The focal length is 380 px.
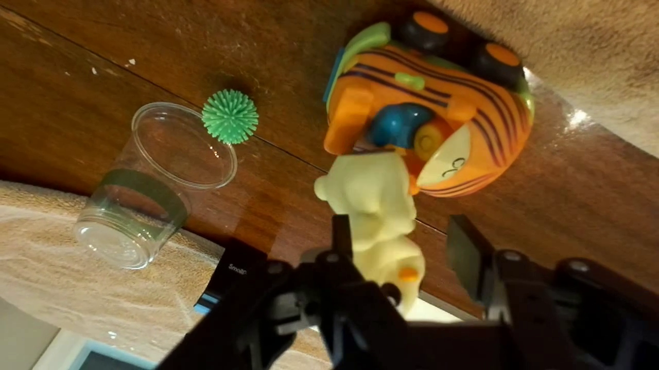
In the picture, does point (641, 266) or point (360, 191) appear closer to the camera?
point (360, 191)

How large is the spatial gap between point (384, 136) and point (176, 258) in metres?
0.360

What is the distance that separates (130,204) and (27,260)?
472 millimetres

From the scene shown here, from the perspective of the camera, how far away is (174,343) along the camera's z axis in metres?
0.704

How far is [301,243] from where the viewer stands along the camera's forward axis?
0.399 m

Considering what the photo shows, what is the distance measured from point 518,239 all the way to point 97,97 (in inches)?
14.83

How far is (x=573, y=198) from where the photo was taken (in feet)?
0.929

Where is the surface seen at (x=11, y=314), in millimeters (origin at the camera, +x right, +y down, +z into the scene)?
(-1213, 479, 1429)

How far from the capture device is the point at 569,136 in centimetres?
24.8

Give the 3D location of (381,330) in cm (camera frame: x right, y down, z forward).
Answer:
(1.1, 3.2, 8.5)

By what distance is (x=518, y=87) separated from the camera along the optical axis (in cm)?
20.8

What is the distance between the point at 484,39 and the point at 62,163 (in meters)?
0.412

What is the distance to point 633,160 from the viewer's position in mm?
250

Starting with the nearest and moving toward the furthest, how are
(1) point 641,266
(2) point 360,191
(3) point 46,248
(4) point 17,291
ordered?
1. (2) point 360,191
2. (1) point 641,266
3. (3) point 46,248
4. (4) point 17,291

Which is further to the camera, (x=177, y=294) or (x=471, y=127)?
(x=177, y=294)

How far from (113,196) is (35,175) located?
24.0 centimetres

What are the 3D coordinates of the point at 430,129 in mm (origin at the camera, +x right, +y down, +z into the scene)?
(54, -32, 208)

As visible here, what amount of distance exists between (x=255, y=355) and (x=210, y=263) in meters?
0.383

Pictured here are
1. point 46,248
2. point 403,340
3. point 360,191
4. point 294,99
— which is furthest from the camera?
point 46,248

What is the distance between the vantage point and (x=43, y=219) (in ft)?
1.535

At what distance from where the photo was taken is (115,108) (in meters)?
0.320

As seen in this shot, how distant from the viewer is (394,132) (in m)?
0.212

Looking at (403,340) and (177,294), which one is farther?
(177,294)
